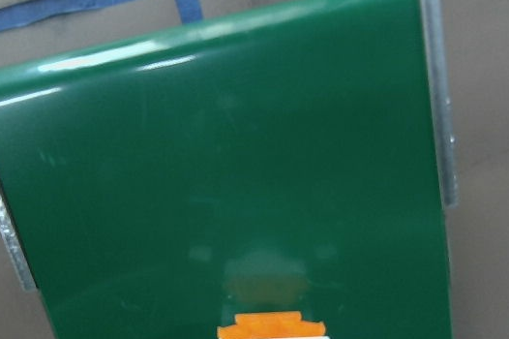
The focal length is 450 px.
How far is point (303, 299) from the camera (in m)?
0.163
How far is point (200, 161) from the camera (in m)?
0.153
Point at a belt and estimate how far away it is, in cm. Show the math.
Pixel: (216, 170)
Edges: (7, 248), (451, 197)
Size in the image = √((451 − 7)² + (248 − 197)²) = 447 px
Physical size ≈ 16.0 cm
Depth = focal length × physical size ÷ size in the image = 450 × 16.0 ÷ 447 = 16.1 cm
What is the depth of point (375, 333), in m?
0.169
